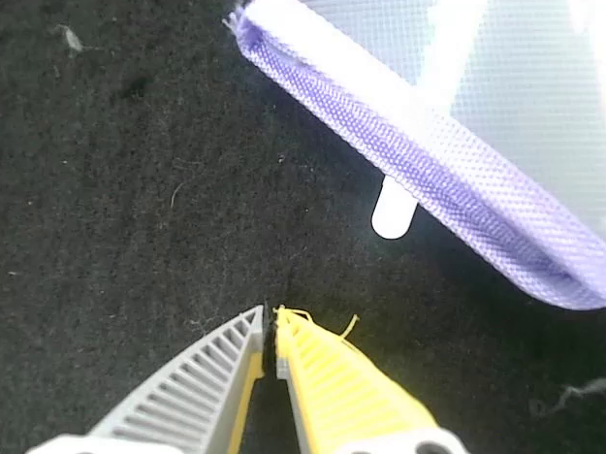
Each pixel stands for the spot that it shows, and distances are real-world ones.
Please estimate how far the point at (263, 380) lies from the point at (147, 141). 8.9 cm
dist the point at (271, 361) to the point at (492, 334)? 7.2 cm
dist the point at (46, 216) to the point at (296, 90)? 9.3 cm
